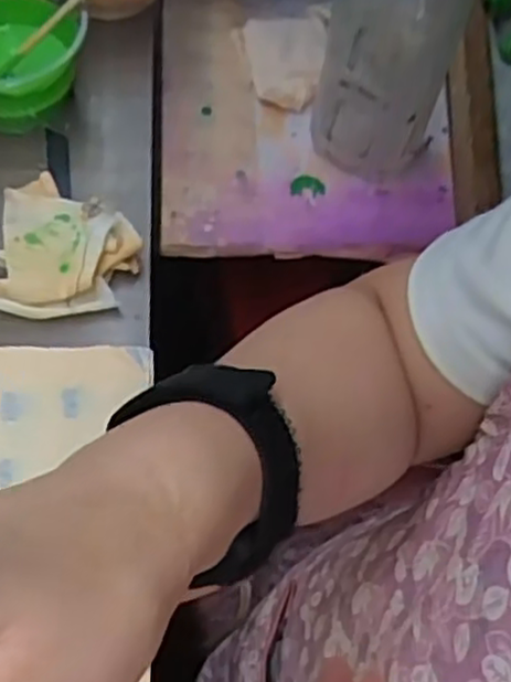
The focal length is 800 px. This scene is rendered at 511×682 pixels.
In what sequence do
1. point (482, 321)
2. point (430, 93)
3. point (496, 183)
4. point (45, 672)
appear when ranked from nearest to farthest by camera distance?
point (45, 672)
point (482, 321)
point (430, 93)
point (496, 183)

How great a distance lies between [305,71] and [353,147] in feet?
0.36

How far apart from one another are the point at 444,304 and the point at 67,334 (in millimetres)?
315

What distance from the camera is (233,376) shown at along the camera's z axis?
0.23 meters

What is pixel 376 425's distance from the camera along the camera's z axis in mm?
282

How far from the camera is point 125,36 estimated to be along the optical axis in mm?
692

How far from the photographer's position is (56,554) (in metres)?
0.14

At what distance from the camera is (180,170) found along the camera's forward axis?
68.4cm

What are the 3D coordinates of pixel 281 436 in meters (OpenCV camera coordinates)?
(0.007, 0.027, 0.229)

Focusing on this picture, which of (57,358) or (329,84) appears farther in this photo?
(329,84)

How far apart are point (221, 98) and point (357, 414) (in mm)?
514

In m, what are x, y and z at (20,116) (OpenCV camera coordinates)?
(-0.172, -0.160, 0.609)

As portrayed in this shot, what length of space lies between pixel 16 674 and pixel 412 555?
21.5 cm

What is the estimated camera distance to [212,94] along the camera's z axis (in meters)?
0.73

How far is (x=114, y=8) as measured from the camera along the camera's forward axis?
2.197 ft

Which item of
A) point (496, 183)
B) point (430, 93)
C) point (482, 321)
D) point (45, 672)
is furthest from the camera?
point (496, 183)

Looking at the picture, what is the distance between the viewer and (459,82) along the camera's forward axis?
728 millimetres

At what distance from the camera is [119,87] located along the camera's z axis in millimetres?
682

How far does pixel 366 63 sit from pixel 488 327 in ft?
1.29

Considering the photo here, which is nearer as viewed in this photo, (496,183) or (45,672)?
(45,672)

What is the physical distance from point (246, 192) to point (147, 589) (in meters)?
0.56

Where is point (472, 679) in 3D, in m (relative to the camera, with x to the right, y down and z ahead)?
(0.064, 0.099, 0.227)

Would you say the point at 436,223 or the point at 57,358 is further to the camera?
the point at 436,223
